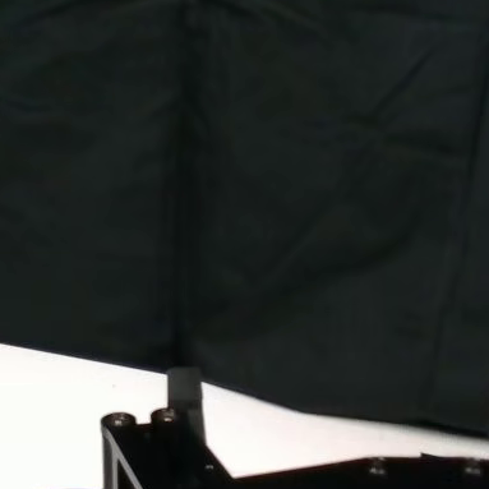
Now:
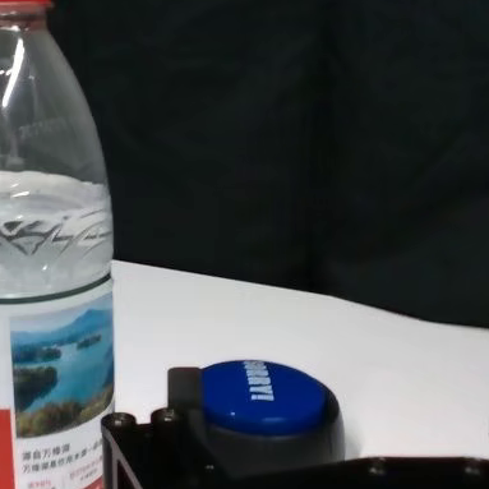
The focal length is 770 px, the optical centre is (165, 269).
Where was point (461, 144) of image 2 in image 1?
[332, 218]
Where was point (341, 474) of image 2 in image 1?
on the gripper
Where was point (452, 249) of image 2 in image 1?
[325, 332]
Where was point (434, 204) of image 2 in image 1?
[305, 283]
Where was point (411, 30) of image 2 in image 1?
[276, 89]
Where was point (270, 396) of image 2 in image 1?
out of view
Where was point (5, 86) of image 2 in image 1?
out of view
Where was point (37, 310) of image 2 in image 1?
out of view
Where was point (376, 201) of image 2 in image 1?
[243, 276]
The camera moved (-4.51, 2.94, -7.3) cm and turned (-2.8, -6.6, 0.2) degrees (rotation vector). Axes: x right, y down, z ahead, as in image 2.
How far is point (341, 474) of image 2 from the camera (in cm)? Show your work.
In image 1: it moves with the camera, so can't triangulate
Estimated depth: about 11.3 cm
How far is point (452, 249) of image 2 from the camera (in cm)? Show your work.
In image 1: (325, 332)
Lens distortion: small
Without the rotation = (325, 332) rotated by (2.8, 6.6, -0.2) degrees = (420, 295)
Parallax in y = 295 - 249 = 46 px
Pixels from centre = 295 - 269 = 26 px
Depth = (focal length * move down - pixels from centre * move ahead) / parallax = (770 * 2.94 - 26 * (-7.3)) / 46 = (2263.8 - (-189.8)) / 46 = 2453.6 / 46 = 53.3 cm
